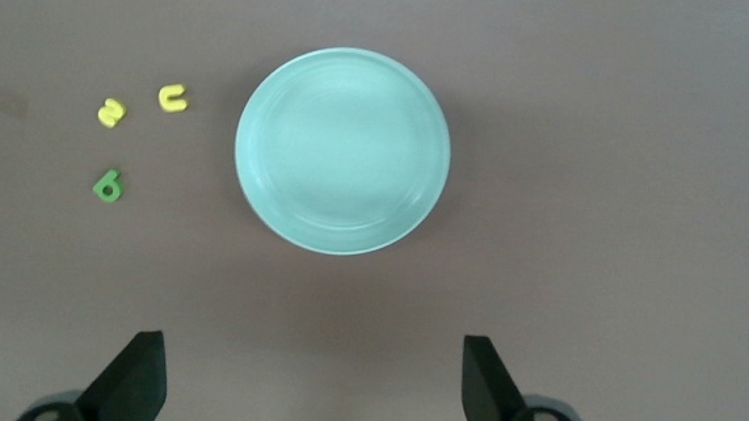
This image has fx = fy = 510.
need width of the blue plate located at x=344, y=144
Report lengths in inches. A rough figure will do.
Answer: approx. 8 in
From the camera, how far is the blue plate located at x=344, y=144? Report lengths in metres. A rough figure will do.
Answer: approx. 0.49 m
